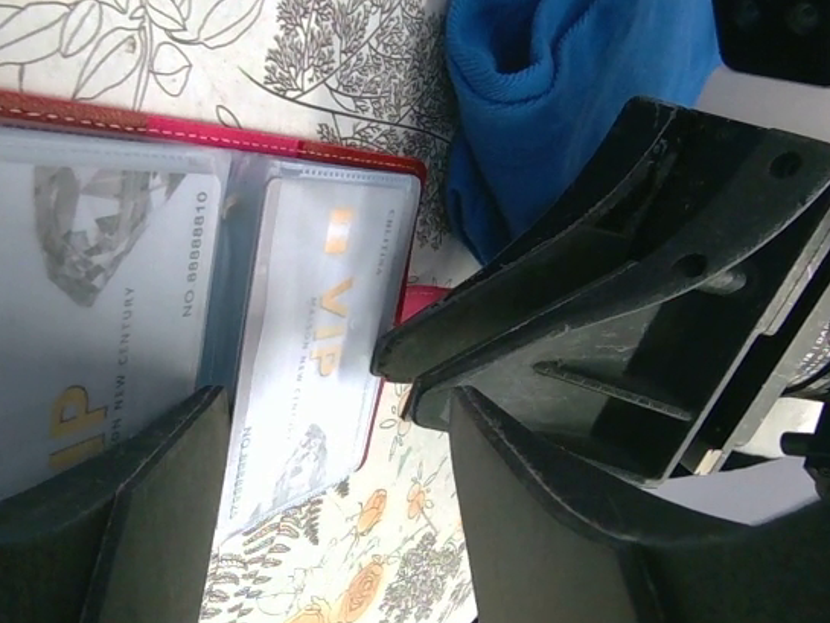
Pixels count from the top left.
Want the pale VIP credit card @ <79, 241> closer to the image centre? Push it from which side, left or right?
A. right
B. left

B. left

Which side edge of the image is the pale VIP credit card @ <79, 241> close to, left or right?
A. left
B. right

A. left

